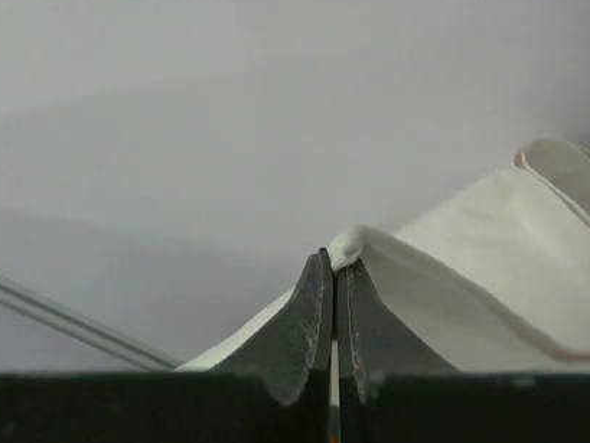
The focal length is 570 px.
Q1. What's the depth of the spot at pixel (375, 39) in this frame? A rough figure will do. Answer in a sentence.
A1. Seen from the camera, the spot at pixel (375, 39) lies at a depth of 0.38 meters.

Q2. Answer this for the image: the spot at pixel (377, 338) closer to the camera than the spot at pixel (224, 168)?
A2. yes

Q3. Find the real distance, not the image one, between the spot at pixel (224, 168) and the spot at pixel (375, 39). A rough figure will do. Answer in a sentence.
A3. Measured in 3D, the distance from the spot at pixel (224, 168) to the spot at pixel (375, 39) is 0.21 meters.

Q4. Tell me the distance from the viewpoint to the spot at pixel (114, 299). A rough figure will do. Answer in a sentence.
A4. Seen from the camera, the spot at pixel (114, 299) lies at a depth of 0.85 meters.

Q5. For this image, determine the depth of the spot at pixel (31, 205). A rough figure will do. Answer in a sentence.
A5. From the viewpoint of this photo, the spot at pixel (31, 205) is 0.69 meters away.

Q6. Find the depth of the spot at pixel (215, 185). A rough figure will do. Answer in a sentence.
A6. The distance between the lens and the spot at pixel (215, 185) is 0.56 meters.

